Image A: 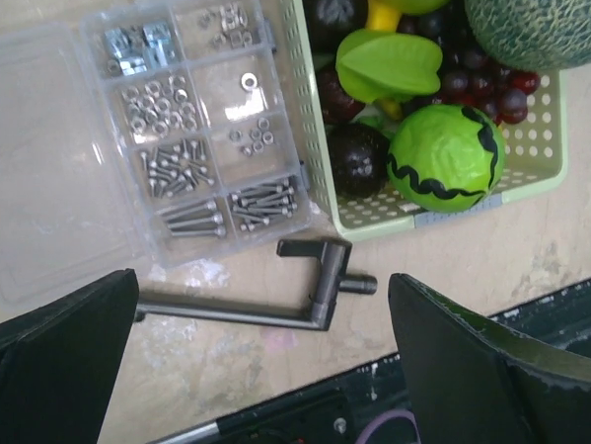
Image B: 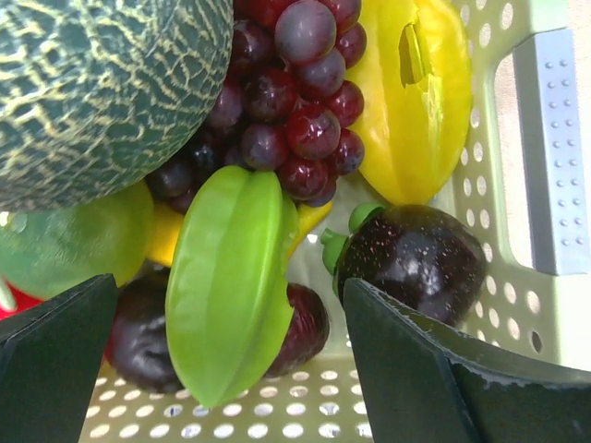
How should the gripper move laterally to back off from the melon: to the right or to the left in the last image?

right

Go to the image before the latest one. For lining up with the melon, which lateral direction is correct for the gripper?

right

